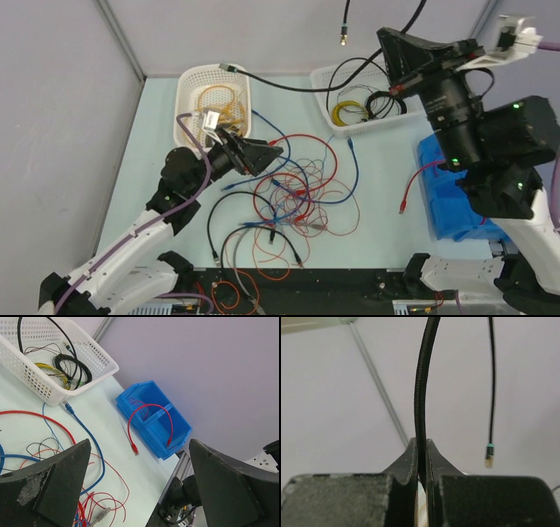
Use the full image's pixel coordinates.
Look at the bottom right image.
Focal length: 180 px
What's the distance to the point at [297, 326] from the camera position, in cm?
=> Approximately 197.6 cm
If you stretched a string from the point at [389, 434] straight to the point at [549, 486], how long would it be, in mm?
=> Approximately 792 mm
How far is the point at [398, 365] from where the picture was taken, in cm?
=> Approximately 86.4 cm
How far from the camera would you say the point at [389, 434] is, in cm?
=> Approximately 102.6 cm
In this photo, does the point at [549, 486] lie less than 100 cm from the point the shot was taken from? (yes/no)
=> Yes
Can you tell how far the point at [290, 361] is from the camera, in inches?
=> Approximately 27.3 in
